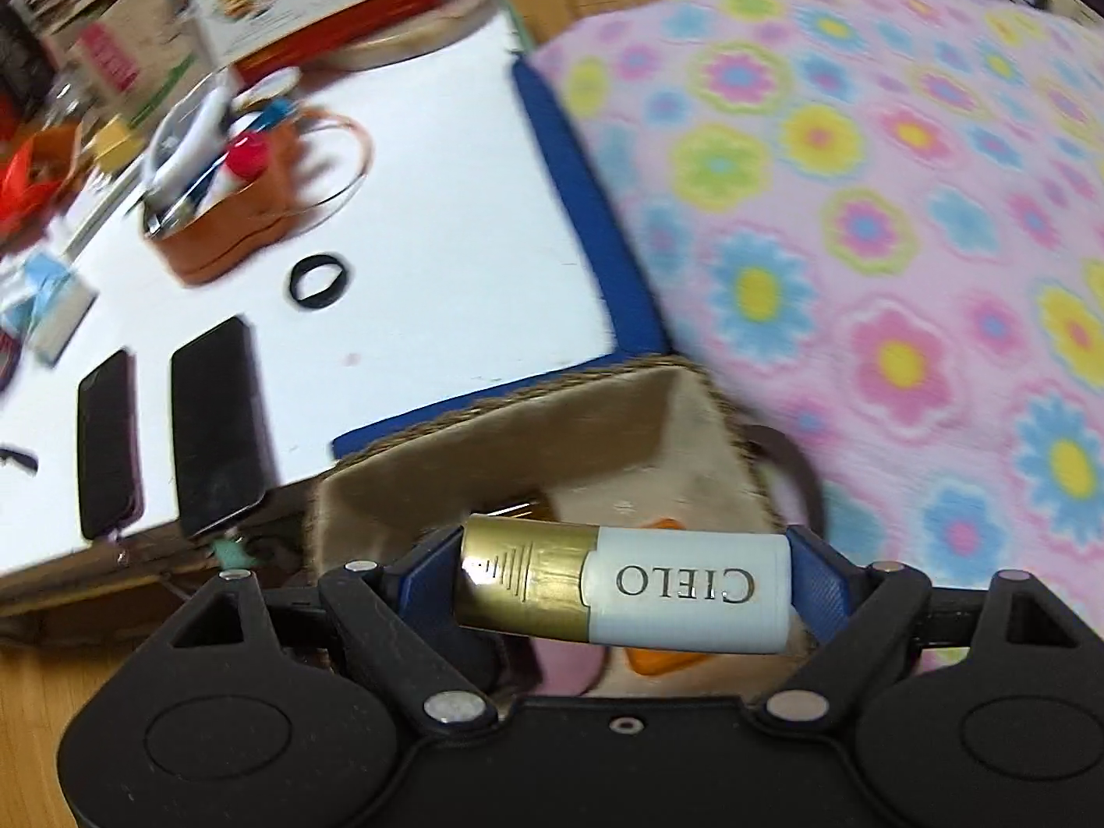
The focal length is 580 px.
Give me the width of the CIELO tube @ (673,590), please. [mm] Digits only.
26
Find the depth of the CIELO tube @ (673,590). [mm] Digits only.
122
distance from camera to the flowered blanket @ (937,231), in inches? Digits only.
10.7
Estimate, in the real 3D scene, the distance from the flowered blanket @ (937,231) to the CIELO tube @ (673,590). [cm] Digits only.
25.4
